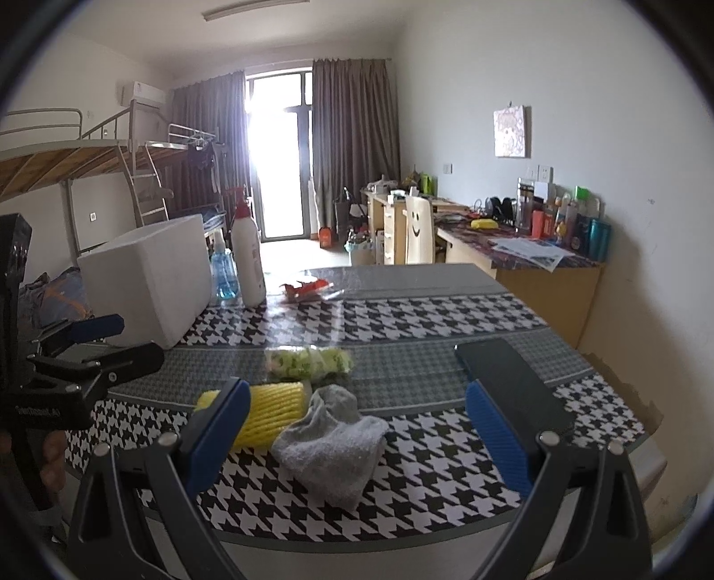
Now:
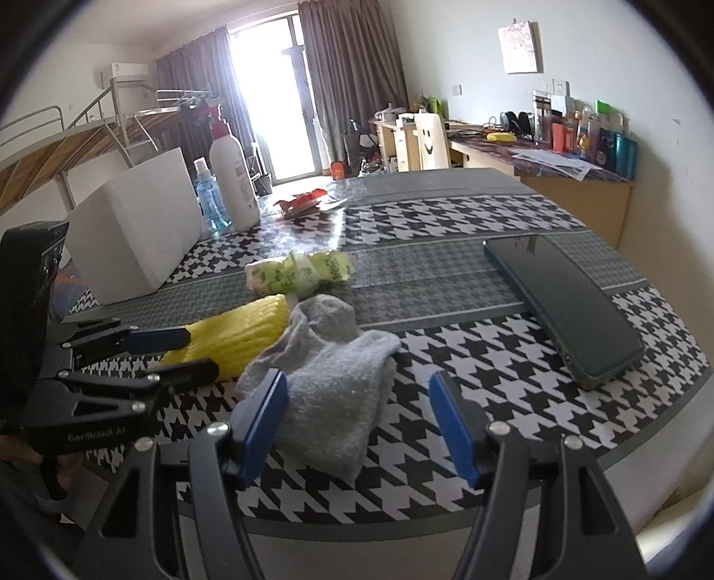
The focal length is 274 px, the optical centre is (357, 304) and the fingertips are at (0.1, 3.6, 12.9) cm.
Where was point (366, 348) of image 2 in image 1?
[367, 429]
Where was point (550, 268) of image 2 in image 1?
[506, 367]
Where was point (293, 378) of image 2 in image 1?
[317, 443]
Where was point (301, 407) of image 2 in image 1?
[324, 463]
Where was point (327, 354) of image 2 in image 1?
[340, 430]
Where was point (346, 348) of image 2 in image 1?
[353, 428]
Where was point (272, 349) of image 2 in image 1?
[300, 422]
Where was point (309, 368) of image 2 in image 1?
[328, 438]
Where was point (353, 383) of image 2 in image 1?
[359, 452]
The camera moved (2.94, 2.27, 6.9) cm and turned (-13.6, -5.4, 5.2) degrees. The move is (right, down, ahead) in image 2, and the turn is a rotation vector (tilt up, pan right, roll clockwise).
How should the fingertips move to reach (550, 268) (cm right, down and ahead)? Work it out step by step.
In image 1: (506, 367)
Lens distortion: too large to triangulate
Estimated depth ≈ 18.2 cm
Right of the camera ≈ 15.8 cm
Down from the camera ≈ -2.9 cm
From the fingertips = (right, down, depth) - fingertips = (15.8, -2.9, 18.2) - (0.1, 3.6, 12.9) = (15.7, -6.5, 5.3) cm
Between the fingers? no
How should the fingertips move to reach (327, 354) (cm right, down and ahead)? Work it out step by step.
In image 1: (340, 430)
Lens distortion: small
Corrected for the turn = (340, 430) rotated by (13.6, 5.4, -5.2) degrees = (374, 358)
Disparity in x = 374 - 327 = 47 px
Pixels from centre = 374 - 357 = 17 px
Depth = (focal length * move right - pixels from centre * move ahead) / disparity = (274 * 2.94 - 17 * 6.9) / 47 = (805.56 - 117.3) / 47 = 688.26 / 47 = 14.6 cm
Right of the camera = (x - centre x) * depth / focal length = (327 - 357) * 14.6 / 274 = -1.6 cm
Down from the camera = (y - centre y) * depth / focal length = (354 - 304) * 14.6 / 274 = 2.7 cm
From the fingertips = (right, down, depth) - fingertips = (-1.6, 2.7, 14.6) - (0.1, 3.6, 12.9) = (-1.7, -0.9, 1.7) cm
Between the fingers? no
